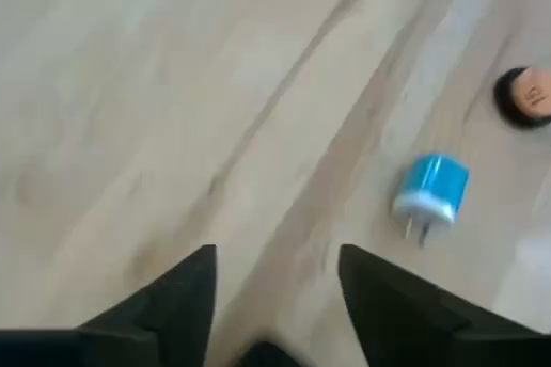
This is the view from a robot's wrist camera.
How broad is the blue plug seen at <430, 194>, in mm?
35 millimeters
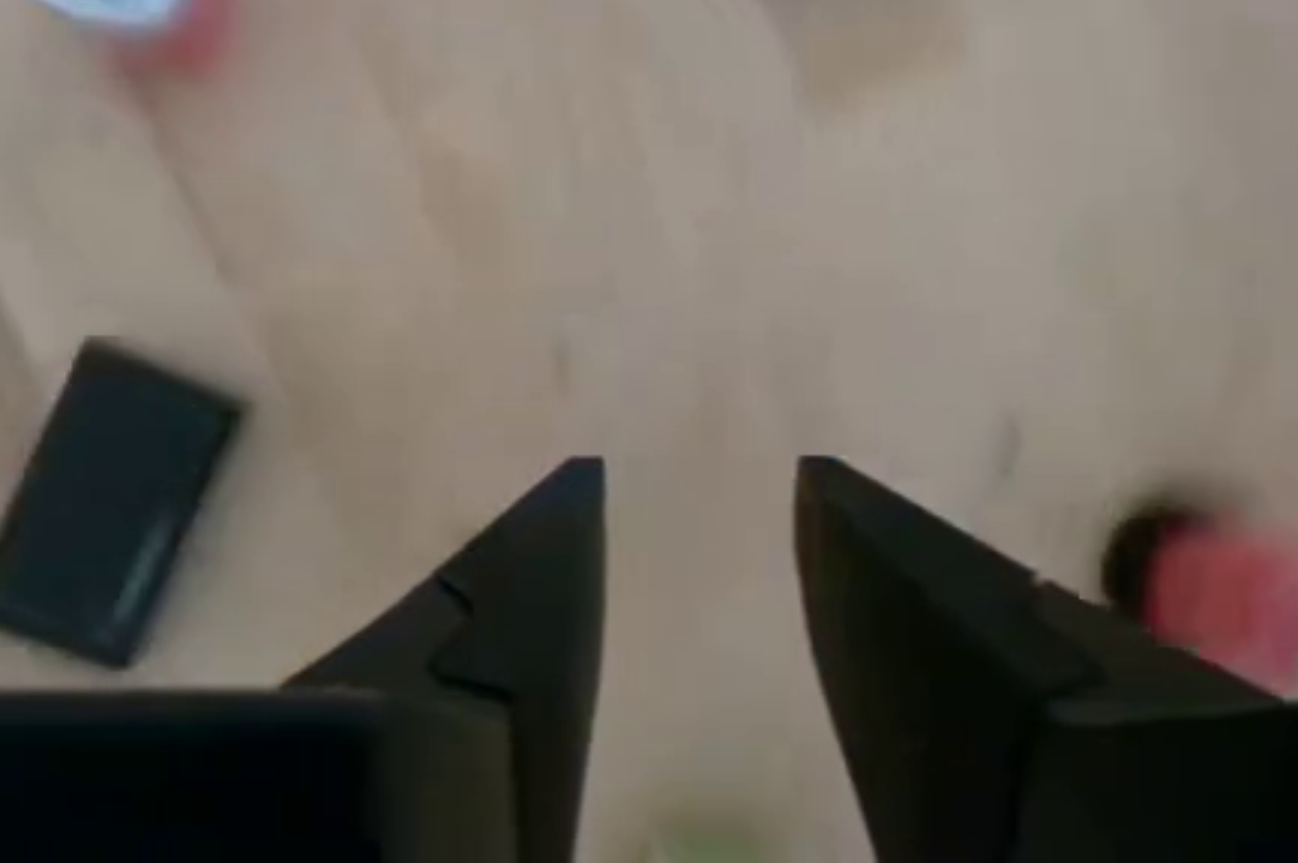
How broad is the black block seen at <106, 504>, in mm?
34 millimeters
